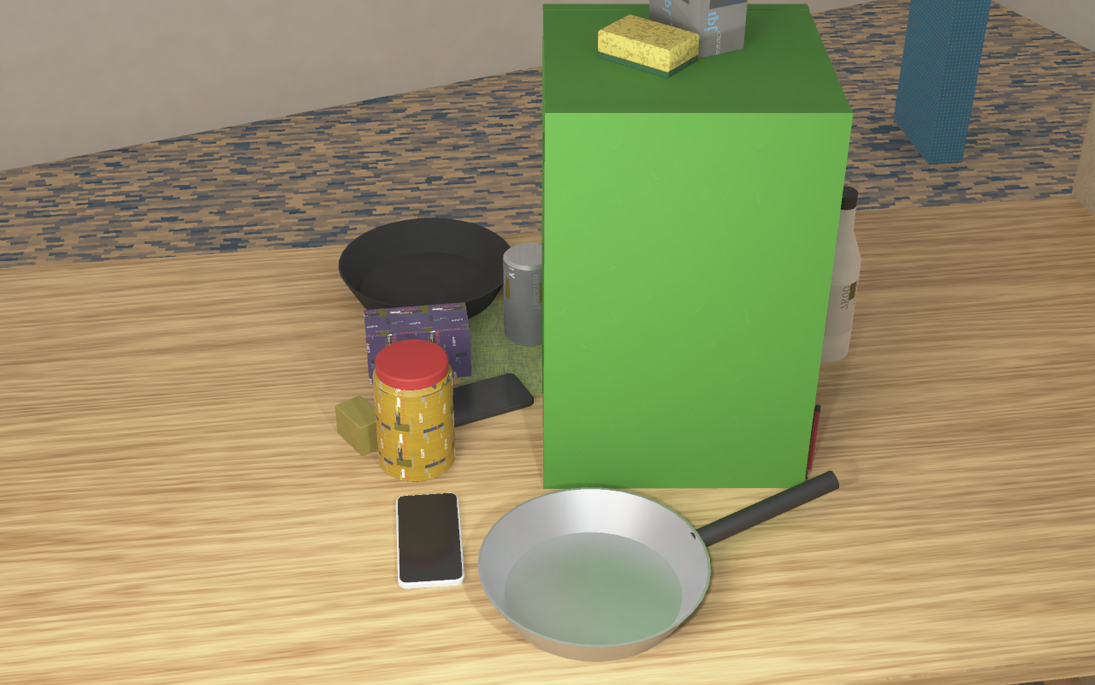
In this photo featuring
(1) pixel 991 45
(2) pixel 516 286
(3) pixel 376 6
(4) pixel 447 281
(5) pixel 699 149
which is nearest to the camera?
(5) pixel 699 149

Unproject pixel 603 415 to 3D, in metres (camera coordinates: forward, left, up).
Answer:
(1.630, -0.062, -0.081)

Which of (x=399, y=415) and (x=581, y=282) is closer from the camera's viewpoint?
(x=581, y=282)

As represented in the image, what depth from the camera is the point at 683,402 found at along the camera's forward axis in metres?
1.621

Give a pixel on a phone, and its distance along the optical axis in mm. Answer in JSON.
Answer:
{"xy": [429, 541], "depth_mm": 1601}

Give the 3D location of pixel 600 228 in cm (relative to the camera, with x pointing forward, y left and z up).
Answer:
(149.7, -5.4, 11.6)

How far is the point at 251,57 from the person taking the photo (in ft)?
13.012

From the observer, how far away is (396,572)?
1.573m

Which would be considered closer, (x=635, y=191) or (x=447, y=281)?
(x=635, y=191)

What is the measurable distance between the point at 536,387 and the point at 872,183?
2159 mm

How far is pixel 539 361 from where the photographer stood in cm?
189.7

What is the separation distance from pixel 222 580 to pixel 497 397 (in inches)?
16.65

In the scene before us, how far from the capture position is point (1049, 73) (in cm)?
436.2

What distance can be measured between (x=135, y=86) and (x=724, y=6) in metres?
2.682

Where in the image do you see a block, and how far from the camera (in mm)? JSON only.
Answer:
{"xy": [358, 425], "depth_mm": 1715}

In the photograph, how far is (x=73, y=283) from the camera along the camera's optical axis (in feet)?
6.727

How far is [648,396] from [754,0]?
3.250 metres

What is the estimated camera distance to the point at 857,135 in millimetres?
4012

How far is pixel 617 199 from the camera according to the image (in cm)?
147.9
